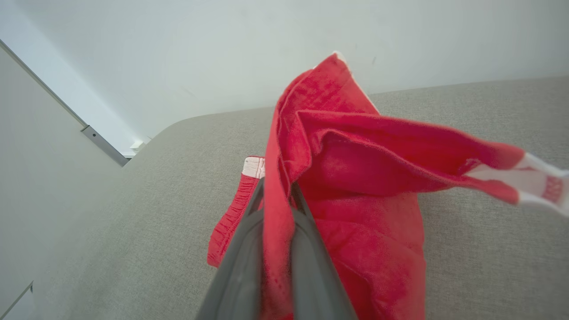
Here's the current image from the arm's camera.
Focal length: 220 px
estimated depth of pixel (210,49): 23.1 in.
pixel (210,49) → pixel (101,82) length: 25.4 in.
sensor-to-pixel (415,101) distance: 11.4 in.
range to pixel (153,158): 20.0 in.
